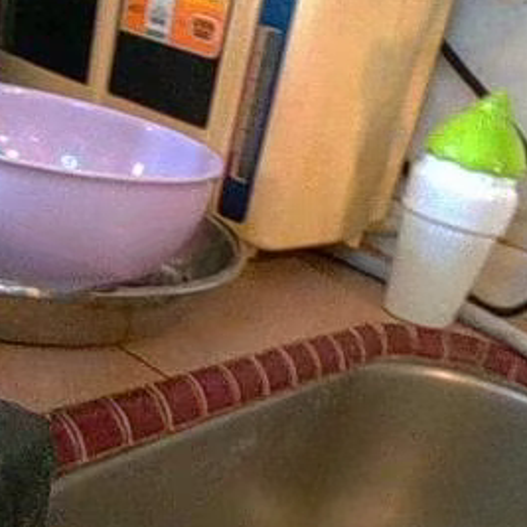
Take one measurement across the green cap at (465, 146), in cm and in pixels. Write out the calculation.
Physical size: about 3.7 cm
Endpoints: (437, 155), (515, 132)
Size in pixels = sqrt((515 - 437)^2 + (155 - 132)^2) = 81 px
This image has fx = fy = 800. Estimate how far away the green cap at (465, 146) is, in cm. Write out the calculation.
Distance = focal length * physical size / size in pixels = 800 * 3.7 / 81 = 36.5 cm
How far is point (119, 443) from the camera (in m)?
0.252
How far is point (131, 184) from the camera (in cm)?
26.0
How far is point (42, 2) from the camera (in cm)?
42.4
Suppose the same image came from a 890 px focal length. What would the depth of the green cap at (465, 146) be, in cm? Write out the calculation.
Distance = focal length * physical size / size in pixels = 890 * 3.7 / 81 = 40.7 cm
